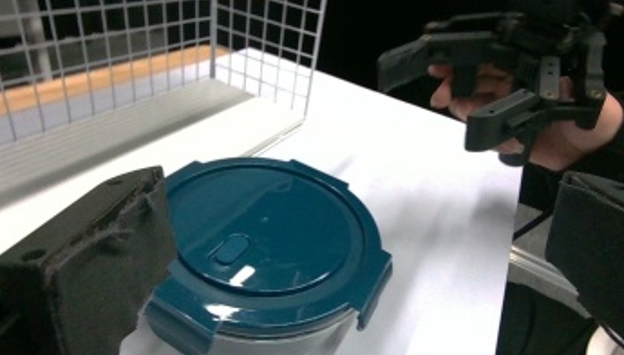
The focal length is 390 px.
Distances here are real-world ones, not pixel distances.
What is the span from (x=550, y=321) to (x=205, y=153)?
1.229ft

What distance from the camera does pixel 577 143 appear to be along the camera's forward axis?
32.2 cm

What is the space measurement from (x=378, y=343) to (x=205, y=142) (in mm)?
260

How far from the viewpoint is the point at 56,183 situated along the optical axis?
0.321 meters

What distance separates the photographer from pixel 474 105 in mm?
295

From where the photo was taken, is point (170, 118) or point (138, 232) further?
point (170, 118)

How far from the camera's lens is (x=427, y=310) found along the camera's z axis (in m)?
0.293

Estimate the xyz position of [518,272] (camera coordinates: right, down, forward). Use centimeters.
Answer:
(66.1, 30.4, 123.9)

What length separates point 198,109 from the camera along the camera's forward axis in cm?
46.5

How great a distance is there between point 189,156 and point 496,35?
11.24 inches

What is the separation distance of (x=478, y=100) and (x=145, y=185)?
0.903ft

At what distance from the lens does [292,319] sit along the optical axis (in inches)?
7.42

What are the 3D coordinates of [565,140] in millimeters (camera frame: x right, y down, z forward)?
(213, -31, 322)

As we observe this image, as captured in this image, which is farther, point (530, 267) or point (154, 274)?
point (530, 267)

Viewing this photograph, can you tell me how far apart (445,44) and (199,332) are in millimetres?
235

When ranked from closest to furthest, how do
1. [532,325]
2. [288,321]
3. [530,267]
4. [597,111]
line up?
[288,321], [597,111], [532,325], [530,267]

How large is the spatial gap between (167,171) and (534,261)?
47.77 inches

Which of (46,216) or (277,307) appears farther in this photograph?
(46,216)

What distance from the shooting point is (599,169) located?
33.1 centimetres

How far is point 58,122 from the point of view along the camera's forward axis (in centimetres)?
39.6

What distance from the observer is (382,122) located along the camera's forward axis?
21.92 inches

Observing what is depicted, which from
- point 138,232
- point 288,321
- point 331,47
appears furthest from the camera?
point 331,47

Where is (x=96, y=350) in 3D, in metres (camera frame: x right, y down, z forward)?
(-0.035, 0.028, 0.065)
